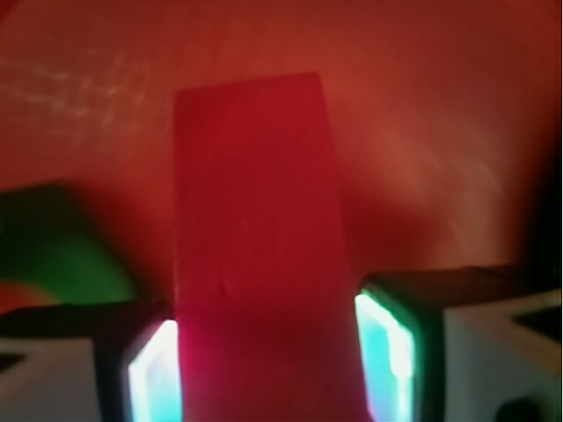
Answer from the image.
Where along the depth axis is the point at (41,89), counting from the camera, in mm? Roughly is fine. Approximately 90 millimetres
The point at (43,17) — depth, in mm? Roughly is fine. Approximately 85 millimetres
